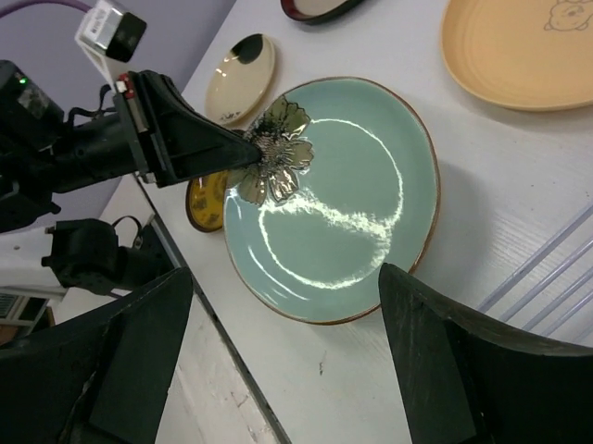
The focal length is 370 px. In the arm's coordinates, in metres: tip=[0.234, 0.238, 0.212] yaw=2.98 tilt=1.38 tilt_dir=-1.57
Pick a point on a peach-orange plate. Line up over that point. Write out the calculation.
Peach-orange plate: pixel (520, 55)
Spot straight below the gripper: (443, 330)
Error right in the picture ≈ 0.107 m
Error up in the picture ≈ 0.209 m
Picture right, in the arm's axes = (cos(yaw), sin(yaw)) = (cos(2.98), sin(2.98)) = (-0.987, 0.161)
Picture up, in the arm's axes = (-sin(yaw), cos(yaw)) = (-0.161, -0.987)
Move = error right * picture right + error up * picture up = 0.107 * (-0.987, 0.161) + 0.209 * (-0.161, -0.987) = (-0.139, -0.189) m
Goal = tip + move = (0.234, 0.238) + (-0.139, -0.189) = (0.095, 0.049) m
Length of the move = sqrt((-0.139)^2 + (-0.189)^2) = 0.235 m
Lined up before the move (within 0.02 m)? 0.235 >= 0.02, so no
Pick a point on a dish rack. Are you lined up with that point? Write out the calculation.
Dish rack: pixel (557, 304)
Spot straight below the gripper: (443, 330)
Error right in the picture ≈ 0.078 m
Error up in the picture ≈ 0.008 m
Picture right, in the arm's axes = (cos(yaw), sin(yaw)) = (cos(2.98), sin(2.98)) = (-0.987, 0.161)
Picture up, in the arm's axes = (-sin(yaw), cos(yaw)) = (-0.161, -0.987)
Move = error right * picture right + error up * picture up = 0.078 * (-0.987, 0.161) + 0.008 * (-0.161, -0.987) = (-0.078, 0.005) m
Goal = tip + move = (0.234, 0.238) + (-0.078, 0.005) = (0.156, 0.243) m
Length of the move = sqrt((-0.078)^2 + 0.005^2) = 0.078 m
Lined up (within 0.02 m)? 0.078 >= 0.02, so no
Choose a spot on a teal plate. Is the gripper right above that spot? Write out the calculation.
Teal plate: pixel (338, 201)
Spot straight below the gripper: (443, 330)
Error right in the picture ≈ -0.042 m
Error up in the picture ≈ 0.096 m
Picture right, in the arm's axes = (cos(yaw), sin(yaw)) = (cos(2.98), sin(2.98)) = (-0.987, 0.161)
Picture up, in the arm's axes = (-sin(yaw), cos(yaw)) = (-0.161, -0.987)
Move = error right * picture right + error up * picture up = -0.042 * (-0.987, 0.161) + 0.096 * (-0.161, -0.987) = (0.026, -0.102) m
Goal = tip + move = (0.234, 0.238) + (0.026, -0.102) = (0.260, 0.136) m
Length of the move = sqrt(0.026^2 + (-0.102)^2) = 0.105 m
Lined up (within 0.02 m)? 0.105 >= 0.02, so no
